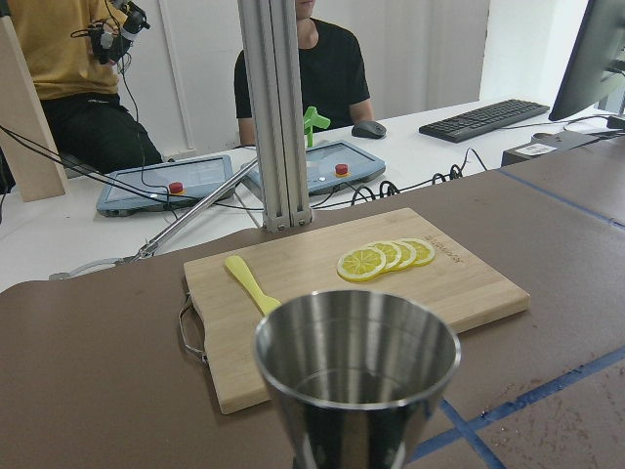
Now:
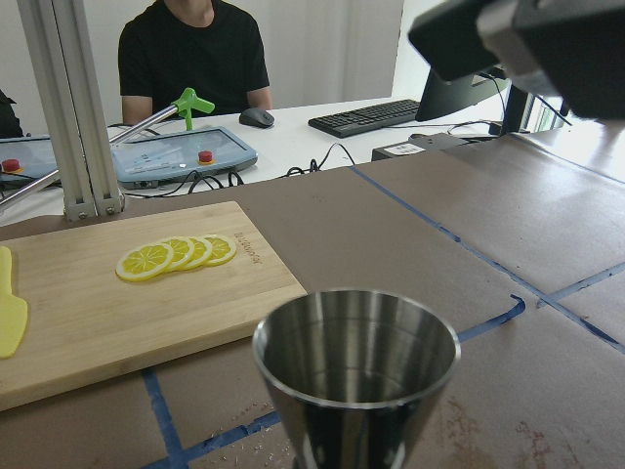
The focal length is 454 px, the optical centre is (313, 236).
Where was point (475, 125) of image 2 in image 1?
[590, 120]
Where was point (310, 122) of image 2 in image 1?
[421, 129]
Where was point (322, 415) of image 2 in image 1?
on the gripper
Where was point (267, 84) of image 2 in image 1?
[368, 96]
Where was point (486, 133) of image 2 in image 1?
[606, 127]
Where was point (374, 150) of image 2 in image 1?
[505, 153]
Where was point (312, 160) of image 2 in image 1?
[454, 166]
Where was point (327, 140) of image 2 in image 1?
[444, 145]
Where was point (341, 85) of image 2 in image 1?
[425, 91]
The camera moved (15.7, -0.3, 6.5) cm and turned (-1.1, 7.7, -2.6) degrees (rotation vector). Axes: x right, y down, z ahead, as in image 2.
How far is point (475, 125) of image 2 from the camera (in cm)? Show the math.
Match in image 1: (590, 120)
Lens distortion: small
With the camera's turn undone = (590, 120) rotated by (1.1, -7.7, 2.6) degrees = (518, 130)
Parallax in x = 518 - 475 = 43 px
Pixels from centre = 518 - 313 = 205 px
Depth = (focal length * move right - pixels from centre * move ahead) / parallax = (454 * 15.7 - 205 * 6.5) / 43 = (7127.8 - 1332.5) / 43 = 5795.3 / 43 = 134.8 cm
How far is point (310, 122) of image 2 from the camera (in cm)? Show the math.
Match in image 1: (421, 129)
Lens distortion: small
With the camera's turn undone = (421, 129) rotated by (1.1, -7.7, 2.6) degrees = (363, 126)
Parallax in x = 363 - 310 = 53 px
Pixels from centre = 363 - 313 = 50 px
Depth = (focal length * move right - pixels from centre * move ahead) / parallax = (454 * 15.7 - 50 * 6.5) / 53 = (7127.8 - 325) / 53 = 6802.8 / 53 = 128.4 cm
